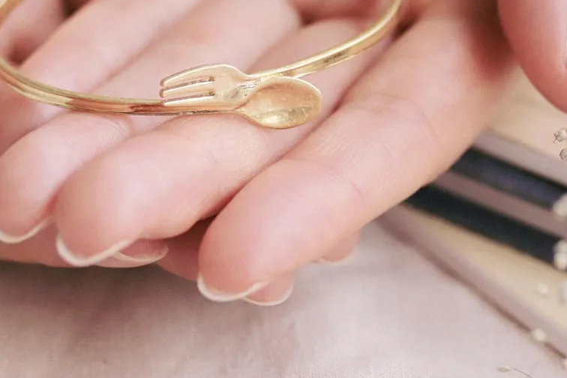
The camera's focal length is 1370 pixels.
Q: Longest side of the spoon bowl — how long?
1. 2.8 cm 2. 1.3 cm
A: 2
Q: Hey, how wide's the spoon bowl?
A: 0.8 cm
Q: Tell me the distance between the fork tine seen at x=189, y=88 and the spoon bowl seen at x=282, y=103.
A: 1.4 cm
